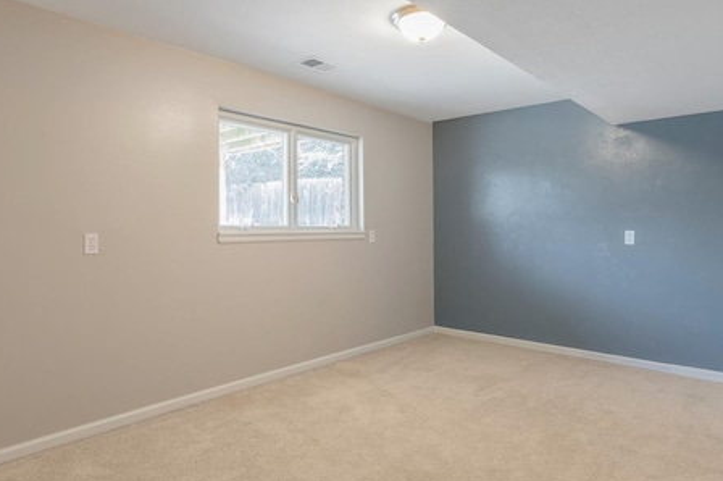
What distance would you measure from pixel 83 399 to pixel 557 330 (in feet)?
12.6

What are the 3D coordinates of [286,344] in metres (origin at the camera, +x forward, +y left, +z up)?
(3.89, 0.59, -0.81)

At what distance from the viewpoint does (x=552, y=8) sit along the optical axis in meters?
1.96

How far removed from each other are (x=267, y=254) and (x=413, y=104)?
201cm

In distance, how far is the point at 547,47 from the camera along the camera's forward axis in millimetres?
2374

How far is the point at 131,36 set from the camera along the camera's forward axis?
293 centimetres

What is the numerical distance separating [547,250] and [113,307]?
12.0 feet

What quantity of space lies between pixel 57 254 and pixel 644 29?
3133mm

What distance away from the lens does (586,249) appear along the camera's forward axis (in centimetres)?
441

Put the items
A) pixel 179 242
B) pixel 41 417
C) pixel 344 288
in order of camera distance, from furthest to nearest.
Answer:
pixel 344 288 > pixel 179 242 > pixel 41 417

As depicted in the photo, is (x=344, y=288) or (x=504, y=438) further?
(x=344, y=288)

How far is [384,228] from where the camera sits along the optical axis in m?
4.82

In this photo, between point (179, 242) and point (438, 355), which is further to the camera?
point (438, 355)

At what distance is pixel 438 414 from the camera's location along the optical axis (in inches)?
121

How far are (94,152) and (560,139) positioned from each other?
3798 millimetres

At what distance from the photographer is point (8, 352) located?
251 cm

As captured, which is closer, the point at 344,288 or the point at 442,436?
the point at 442,436

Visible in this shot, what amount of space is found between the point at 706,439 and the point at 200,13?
141 inches

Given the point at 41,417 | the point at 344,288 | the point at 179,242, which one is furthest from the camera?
the point at 344,288

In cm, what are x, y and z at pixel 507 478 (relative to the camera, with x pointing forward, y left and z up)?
(230, -67, -110)

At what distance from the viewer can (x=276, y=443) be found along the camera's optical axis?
2680 millimetres

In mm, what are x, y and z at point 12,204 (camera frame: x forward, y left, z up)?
(2500, 1774, 187)

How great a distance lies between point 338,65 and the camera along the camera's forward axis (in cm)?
346
